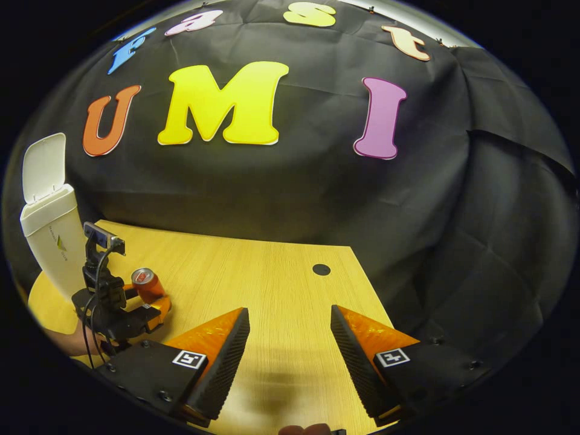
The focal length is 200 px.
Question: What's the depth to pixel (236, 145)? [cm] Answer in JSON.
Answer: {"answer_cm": 47.1}

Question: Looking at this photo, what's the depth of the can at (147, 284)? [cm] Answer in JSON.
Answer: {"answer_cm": 27.4}

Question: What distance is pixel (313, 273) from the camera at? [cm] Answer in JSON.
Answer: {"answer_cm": 53.8}

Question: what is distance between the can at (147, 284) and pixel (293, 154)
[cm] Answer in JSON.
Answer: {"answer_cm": 48.9}

